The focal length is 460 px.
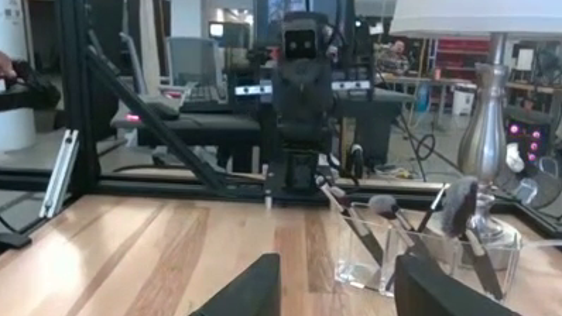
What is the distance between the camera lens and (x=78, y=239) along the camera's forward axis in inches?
23.23

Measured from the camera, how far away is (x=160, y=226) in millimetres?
645

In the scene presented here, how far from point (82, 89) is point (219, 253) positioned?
1.175 feet

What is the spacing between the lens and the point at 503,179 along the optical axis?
0.577m

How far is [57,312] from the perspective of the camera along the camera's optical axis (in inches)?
16.87

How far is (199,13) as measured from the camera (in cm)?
472.4

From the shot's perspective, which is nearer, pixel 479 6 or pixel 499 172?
pixel 479 6

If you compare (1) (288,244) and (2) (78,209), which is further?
(2) (78,209)

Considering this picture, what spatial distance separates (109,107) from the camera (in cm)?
77.9

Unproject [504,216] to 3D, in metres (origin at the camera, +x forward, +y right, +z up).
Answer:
(0.743, 0.373, -0.098)

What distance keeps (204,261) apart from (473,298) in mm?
497

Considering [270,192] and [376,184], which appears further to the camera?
[376,184]

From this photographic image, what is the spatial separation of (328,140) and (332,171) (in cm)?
7.6

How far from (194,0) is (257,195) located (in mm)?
4343

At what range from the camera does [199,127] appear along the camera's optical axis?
1.115 m

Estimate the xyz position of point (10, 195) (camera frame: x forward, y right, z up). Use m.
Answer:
(0.776, -0.456, -0.064)

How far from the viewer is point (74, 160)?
28.85 inches

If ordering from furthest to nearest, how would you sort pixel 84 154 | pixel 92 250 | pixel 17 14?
1. pixel 17 14
2. pixel 84 154
3. pixel 92 250

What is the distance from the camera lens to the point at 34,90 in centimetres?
78.8

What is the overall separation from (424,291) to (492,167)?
53.2 cm

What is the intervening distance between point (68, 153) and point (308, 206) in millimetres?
388

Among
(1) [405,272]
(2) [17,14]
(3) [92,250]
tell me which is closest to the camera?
(1) [405,272]

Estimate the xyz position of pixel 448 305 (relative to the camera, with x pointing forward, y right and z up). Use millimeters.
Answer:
(75, 28, -25)
